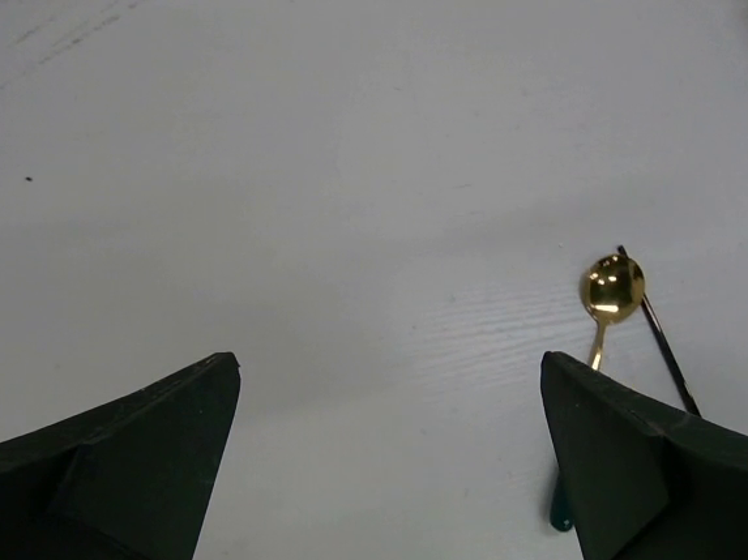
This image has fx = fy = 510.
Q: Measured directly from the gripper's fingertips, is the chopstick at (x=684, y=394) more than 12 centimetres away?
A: yes
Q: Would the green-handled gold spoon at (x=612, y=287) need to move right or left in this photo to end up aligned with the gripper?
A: left
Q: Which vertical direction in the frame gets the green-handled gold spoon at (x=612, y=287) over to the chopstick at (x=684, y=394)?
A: down
